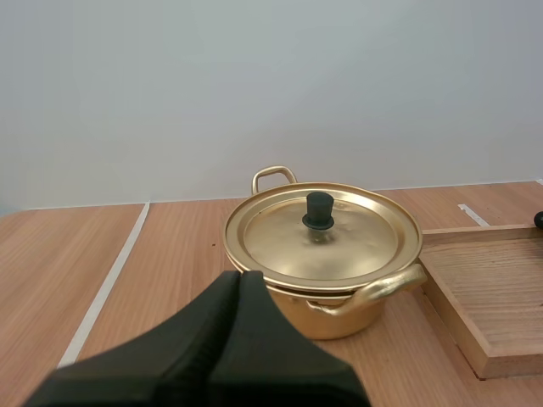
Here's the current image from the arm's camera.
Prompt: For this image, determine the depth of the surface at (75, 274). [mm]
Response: The camera is 357 millimetres from the surface at (75, 274).

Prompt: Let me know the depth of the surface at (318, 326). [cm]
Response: Roughly 26 centimetres.

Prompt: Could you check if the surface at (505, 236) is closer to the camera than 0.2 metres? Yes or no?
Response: No.

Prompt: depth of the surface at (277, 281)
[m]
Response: 0.23 metres or so.

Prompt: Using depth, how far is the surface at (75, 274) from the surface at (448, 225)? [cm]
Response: Approximately 45 centimetres.

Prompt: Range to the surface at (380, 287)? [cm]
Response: Estimated at 21 centimetres.

